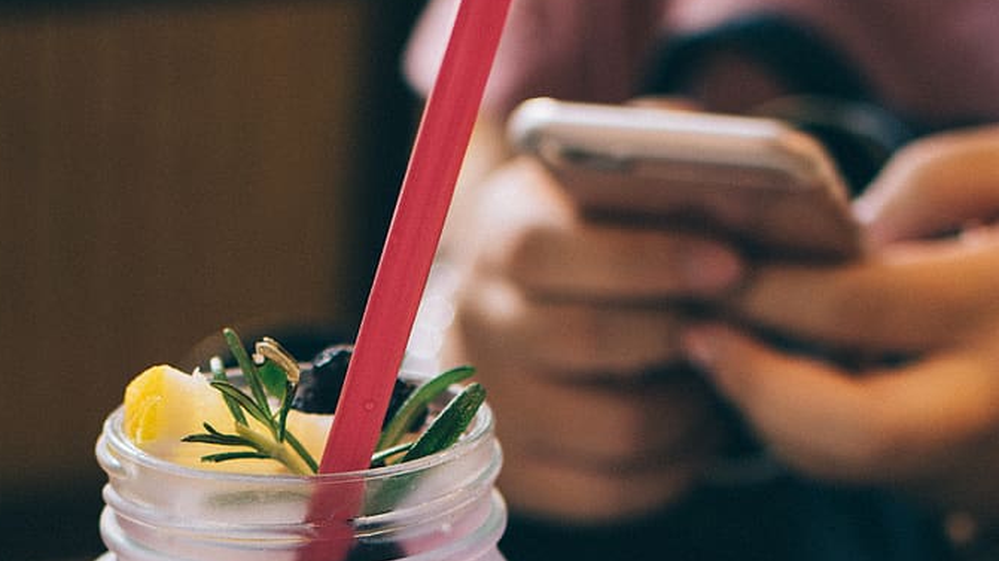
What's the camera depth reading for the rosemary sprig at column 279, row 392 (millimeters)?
567 millimetres
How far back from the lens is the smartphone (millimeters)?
713 millimetres
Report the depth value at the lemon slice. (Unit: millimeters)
565 millimetres
